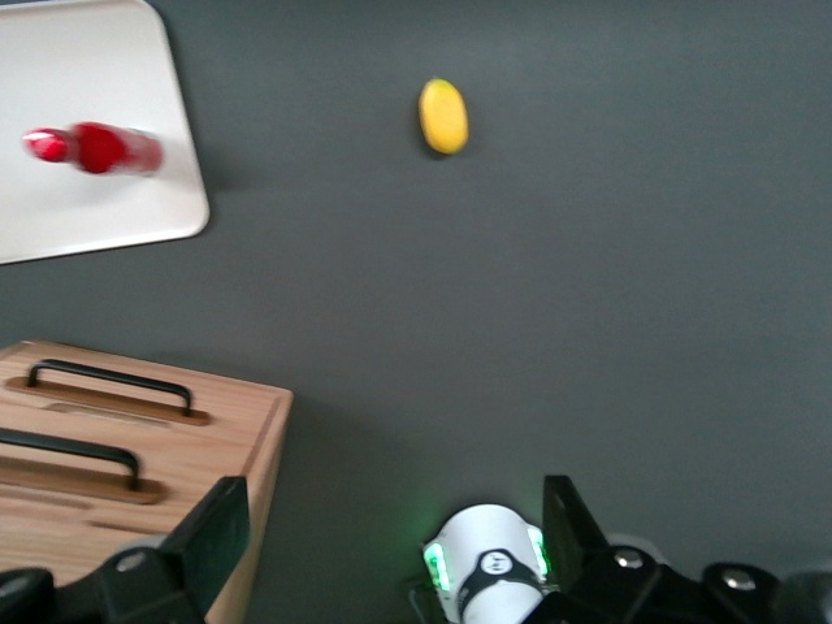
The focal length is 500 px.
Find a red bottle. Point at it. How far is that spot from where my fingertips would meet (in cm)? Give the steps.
Where the fingertips would meet: at (390, 484), depth ~ 15.5 cm
Red bottle: at (99, 148), depth ~ 45.9 cm
Forward = object depth - fingertip depth = 45.9 - 15.5 = 30.4 cm
Right of the fingertips ~ -28.9 cm
Down from the fingertips ~ -20.5 cm
Distance = sqrt(forward**2 + right**2 + down**2) = sqrt(30.4**2 + (-28.9)**2 + (-20.5)**2) = 46.7 cm
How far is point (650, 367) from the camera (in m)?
0.740
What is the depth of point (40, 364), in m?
0.502
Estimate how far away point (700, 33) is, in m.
0.626
